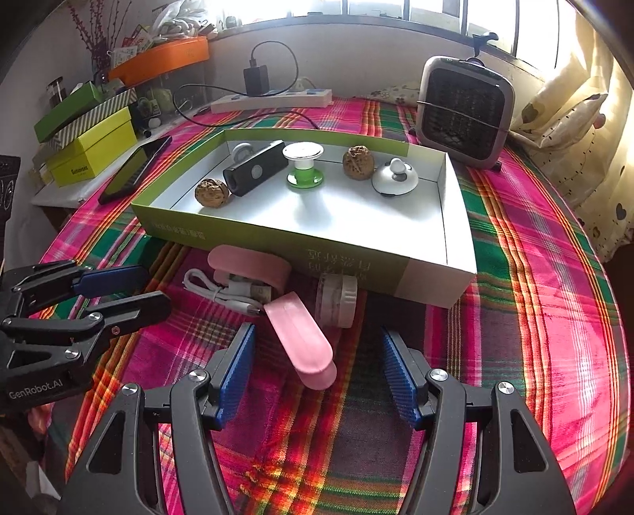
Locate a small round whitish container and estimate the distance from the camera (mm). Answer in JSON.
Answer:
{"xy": [337, 301], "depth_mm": 109}

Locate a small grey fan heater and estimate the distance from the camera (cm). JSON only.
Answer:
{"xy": [465, 111], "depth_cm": 19.6}

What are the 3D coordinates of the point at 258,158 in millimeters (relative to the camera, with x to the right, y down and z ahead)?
(-50, -94, 196)

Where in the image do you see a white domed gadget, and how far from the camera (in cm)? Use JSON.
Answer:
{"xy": [394, 178], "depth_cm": 18.3}

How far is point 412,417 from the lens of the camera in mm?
64

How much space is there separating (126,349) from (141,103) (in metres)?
0.647

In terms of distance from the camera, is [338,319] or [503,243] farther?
[503,243]

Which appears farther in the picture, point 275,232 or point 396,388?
point 275,232

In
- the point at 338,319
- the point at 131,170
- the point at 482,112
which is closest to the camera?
the point at 338,319

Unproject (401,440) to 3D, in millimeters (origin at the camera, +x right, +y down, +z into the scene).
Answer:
(40, 82, 87)

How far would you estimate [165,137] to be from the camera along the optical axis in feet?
1.028

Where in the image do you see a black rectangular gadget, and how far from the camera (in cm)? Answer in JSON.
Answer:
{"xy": [253, 168], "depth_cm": 19.5}

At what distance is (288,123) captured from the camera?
1.049ft

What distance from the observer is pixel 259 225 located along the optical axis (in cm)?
12.3

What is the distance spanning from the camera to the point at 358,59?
1.322ft

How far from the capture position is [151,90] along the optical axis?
38.0cm

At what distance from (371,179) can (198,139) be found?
28.8cm

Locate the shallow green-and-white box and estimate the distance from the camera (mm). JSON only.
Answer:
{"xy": [348, 258], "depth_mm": 120}

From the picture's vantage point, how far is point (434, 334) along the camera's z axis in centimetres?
12.1

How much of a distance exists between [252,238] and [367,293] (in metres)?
0.072

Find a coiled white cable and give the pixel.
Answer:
[222, 293]

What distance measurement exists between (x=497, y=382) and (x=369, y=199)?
0.539ft

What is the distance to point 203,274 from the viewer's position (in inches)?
5.43
